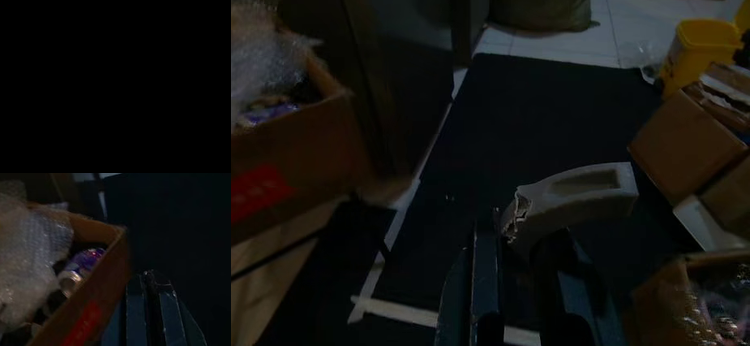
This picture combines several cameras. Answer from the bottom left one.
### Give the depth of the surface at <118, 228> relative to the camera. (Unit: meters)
0.444 m, roughly.

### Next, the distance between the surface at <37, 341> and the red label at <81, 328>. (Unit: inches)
Somewhere around 3.8 in.

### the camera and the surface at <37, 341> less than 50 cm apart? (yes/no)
yes

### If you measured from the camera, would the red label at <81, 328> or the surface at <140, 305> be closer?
The surface at <140, 305> is closest.

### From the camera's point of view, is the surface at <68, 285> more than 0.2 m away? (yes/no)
yes

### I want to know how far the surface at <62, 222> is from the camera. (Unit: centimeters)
49.7 cm, roughly.

